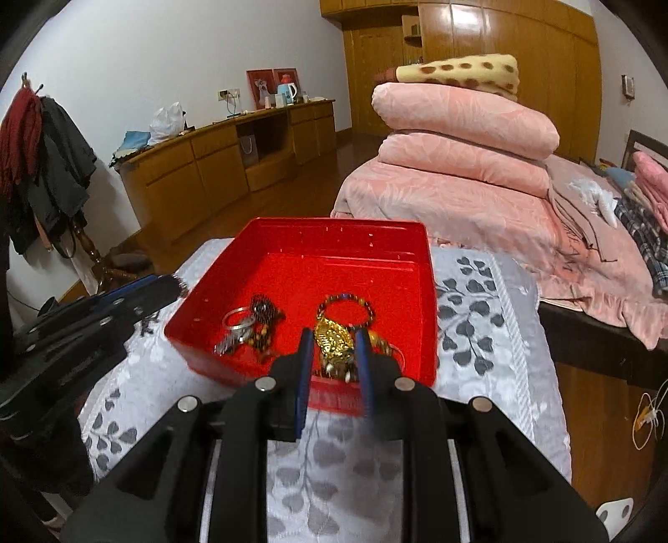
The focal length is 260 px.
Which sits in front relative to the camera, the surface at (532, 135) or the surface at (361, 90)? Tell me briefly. The surface at (532, 135) is nearer.
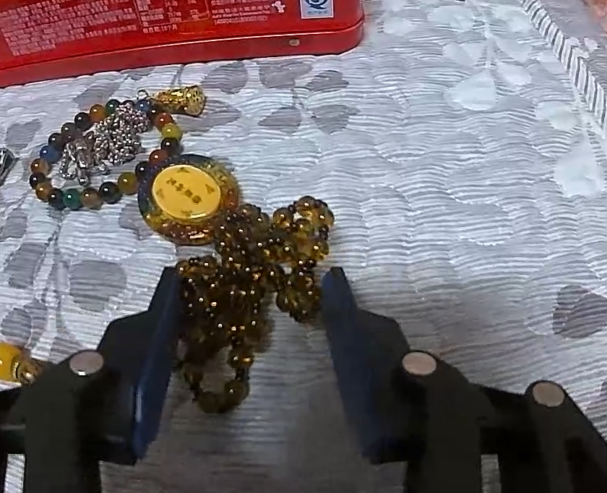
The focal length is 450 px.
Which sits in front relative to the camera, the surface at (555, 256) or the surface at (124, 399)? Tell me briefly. The surface at (124, 399) is nearer.
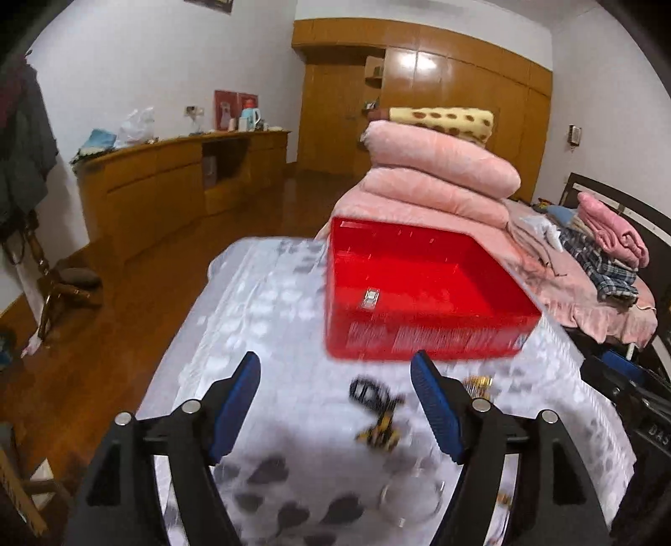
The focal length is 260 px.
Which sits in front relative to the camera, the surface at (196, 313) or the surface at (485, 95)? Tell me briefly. The surface at (196, 313) is nearer.
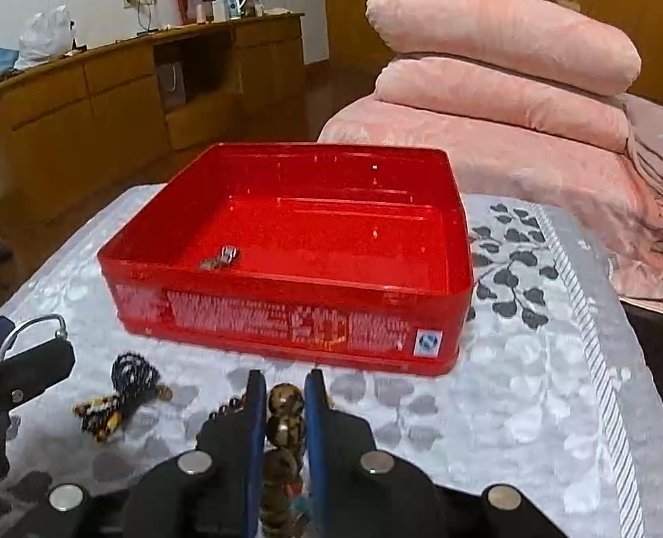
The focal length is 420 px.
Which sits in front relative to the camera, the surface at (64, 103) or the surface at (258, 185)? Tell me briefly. The surface at (258, 185) is nearer.
